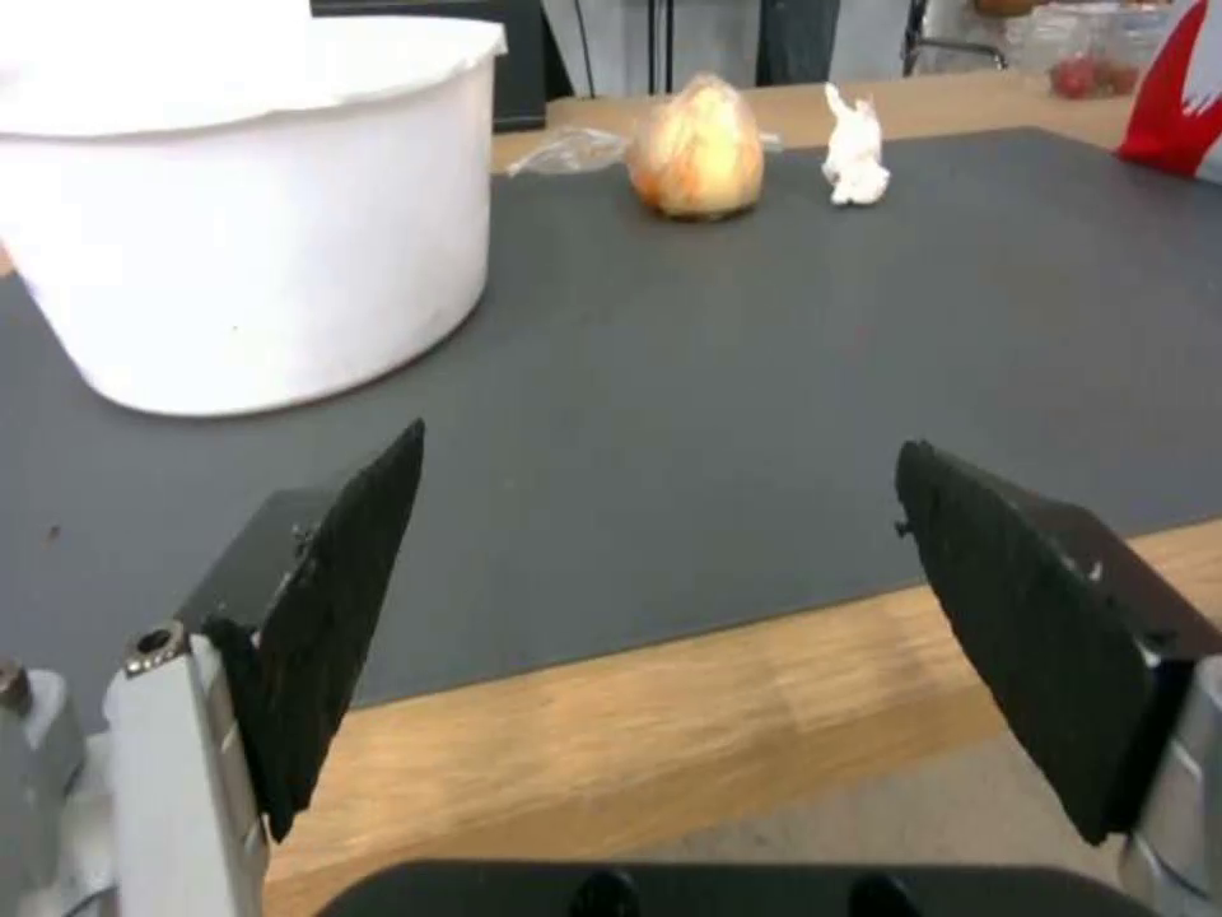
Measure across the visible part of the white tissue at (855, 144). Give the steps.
Physical size ≈ 3.2 cm
Opposite edges: (829, 144), (881, 144)
Size in the image = 881 - 829 = 52 px
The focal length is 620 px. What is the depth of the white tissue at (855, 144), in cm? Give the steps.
Distance = focal length · physical size / size in the image = 620 · 3.2 / 52 = 38.2 cm
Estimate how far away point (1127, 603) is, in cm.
7.6
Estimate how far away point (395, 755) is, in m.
0.14
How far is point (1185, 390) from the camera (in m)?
0.24
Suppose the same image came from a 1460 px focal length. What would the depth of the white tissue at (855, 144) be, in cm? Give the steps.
Distance = focal length · physical size / size in the image = 1460 · 3.2 / 52 = 89.8 cm
